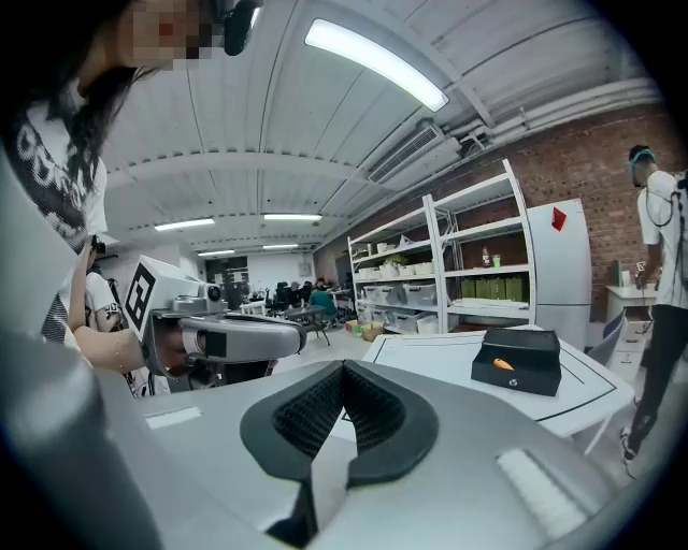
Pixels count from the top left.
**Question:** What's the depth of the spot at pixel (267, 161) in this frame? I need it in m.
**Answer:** It's roughly 1.786 m from the lens.

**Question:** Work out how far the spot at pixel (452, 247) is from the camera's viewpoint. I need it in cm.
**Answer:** Close to 211.9 cm.

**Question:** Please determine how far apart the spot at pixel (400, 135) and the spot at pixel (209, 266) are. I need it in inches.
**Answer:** About 270.2 in, straight-line.

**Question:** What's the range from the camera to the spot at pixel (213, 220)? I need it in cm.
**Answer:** Depth: 248.6 cm.

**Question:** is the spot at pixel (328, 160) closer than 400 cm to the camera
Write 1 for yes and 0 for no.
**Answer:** 1

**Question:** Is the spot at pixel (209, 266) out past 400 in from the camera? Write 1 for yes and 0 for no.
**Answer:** 0

